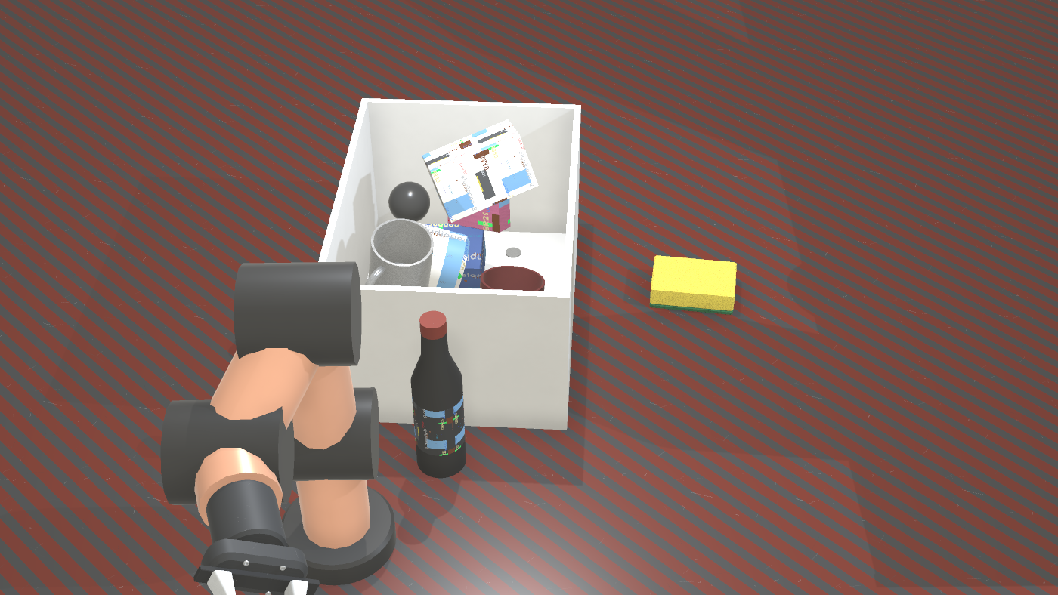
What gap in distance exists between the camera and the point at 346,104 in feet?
7.761

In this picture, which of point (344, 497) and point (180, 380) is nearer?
point (344, 497)

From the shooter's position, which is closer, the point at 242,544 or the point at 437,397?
the point at 242,544

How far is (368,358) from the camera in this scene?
1.748m

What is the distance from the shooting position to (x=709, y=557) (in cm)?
165.7

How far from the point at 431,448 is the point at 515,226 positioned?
486mm

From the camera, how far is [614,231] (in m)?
2.111

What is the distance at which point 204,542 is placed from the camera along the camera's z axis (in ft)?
5.497

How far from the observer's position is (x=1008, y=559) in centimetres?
165.4

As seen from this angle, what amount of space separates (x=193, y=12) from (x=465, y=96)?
0.568 metres

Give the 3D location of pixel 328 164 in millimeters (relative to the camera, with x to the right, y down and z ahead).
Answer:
(-310, -205, 2238)

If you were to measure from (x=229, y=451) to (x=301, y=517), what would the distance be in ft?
1.157

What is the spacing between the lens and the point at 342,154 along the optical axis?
2.260 meters

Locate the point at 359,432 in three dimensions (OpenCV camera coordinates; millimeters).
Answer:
(-177, 141, 1509)

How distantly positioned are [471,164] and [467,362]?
0.262 metres

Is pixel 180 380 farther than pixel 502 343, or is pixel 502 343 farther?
pixel 180 380

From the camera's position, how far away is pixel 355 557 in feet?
5.295
